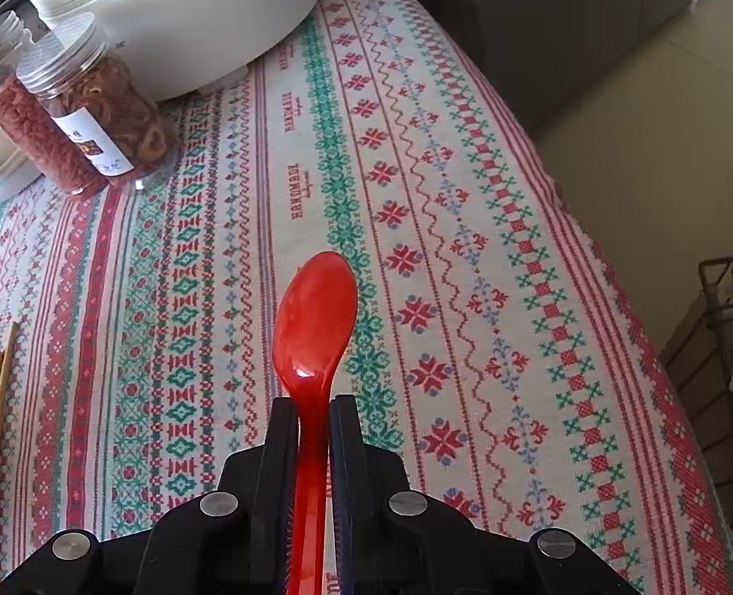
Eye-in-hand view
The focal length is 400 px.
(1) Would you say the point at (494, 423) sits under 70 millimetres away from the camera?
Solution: No
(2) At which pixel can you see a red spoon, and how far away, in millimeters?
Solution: (316, 312), 119 millimetres
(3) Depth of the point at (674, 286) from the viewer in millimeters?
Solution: ~520 millimetres
